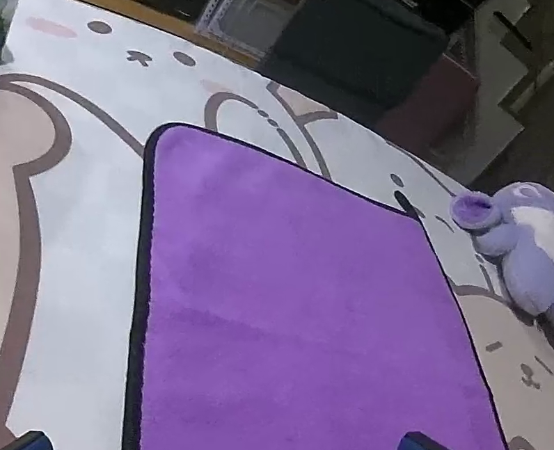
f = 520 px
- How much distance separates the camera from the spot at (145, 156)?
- 34.1 centimeters
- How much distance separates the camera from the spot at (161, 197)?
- 31.7 centimeters
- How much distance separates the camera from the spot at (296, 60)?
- 119.2 centimeters
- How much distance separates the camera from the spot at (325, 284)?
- 34.8 centimeters
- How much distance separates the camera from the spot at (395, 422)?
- 29.5 centimeters
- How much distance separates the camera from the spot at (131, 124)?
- 36.5 centimeters
